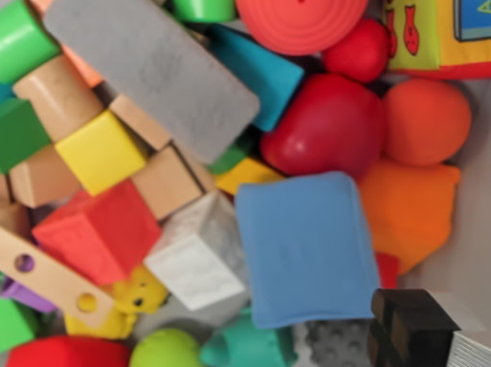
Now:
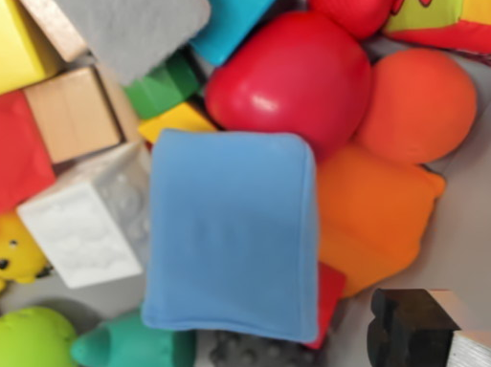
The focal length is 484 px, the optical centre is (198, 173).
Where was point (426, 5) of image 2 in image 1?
[414, 54]
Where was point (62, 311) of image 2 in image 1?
[183, 328]
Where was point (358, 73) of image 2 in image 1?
[373, 113]
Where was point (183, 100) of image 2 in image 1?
[245, 156]
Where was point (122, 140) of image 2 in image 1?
[203, 192]
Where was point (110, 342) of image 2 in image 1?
[227, 345]
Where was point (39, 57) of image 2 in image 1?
[140, 152]
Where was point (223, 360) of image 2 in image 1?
[317, 342]
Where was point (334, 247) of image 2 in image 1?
[384, 238]
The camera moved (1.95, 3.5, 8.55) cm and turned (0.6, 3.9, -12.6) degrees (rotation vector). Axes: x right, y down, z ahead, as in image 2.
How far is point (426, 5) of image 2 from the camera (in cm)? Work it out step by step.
Same point in image 1: (414, 54)
Lens distortion: small
Corrected for the turn = (414, 54) rotated by (-0.6, -3.9, 12.6) degrees = (395, 108)
Parallax in y = 108 - 5 = 103 px
Pixels from centre = 108 - 173 = -65 px
Depth = (focal length * move down - pixels from centre * move ahead) / parallax = (484 * 3.5 - (-65) * 8.55) / 103 = (1694 - (-555.75)) / 103 = 2249.75 / 103 = 21.8 cm
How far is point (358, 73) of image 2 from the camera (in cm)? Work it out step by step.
Same point in image 1: (373, 113)
Lens distortion: small
Corrected for the turn = (373, 113) rotated by (-0.6, -3.9, 12.6) degrees = (345, 155)
Parallax in y = 155 - 73 = 82 px
Pixels from centre = 155 - 173 = -18 px
Depth = (focal length * move down - pixels from centre * move ahead) / parallax = (484 * 3.5 - (-18) * 8.55) / 82 = (1694 - (-153.9)) / 82 = 1847.9 / 82 = 22.5 cm
